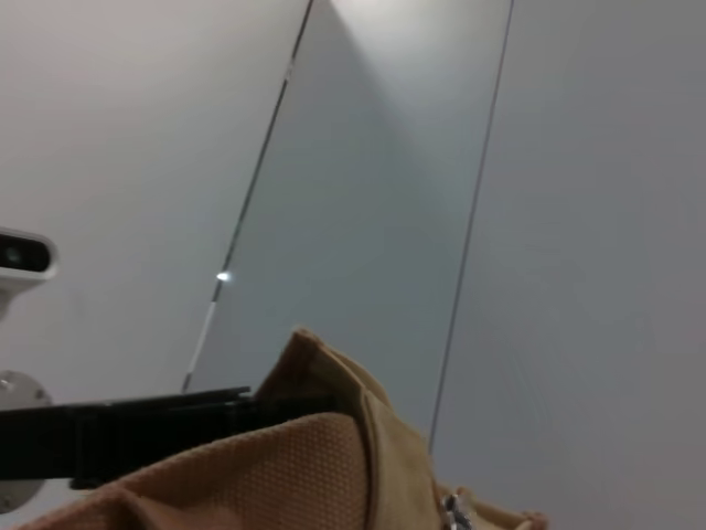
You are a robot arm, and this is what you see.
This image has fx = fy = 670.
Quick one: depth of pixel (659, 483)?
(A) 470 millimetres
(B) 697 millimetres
A
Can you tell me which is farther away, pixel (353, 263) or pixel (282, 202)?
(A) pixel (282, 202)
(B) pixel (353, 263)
A
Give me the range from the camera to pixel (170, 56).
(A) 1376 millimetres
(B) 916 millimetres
B
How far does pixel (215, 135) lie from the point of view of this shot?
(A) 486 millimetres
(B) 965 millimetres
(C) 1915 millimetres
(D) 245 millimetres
B
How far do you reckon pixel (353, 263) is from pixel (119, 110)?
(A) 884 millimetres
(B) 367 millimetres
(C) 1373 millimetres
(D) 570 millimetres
B
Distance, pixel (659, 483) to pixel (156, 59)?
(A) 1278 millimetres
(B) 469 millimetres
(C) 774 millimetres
C
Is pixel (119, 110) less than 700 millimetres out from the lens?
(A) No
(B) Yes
A
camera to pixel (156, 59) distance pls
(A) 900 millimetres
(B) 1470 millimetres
A
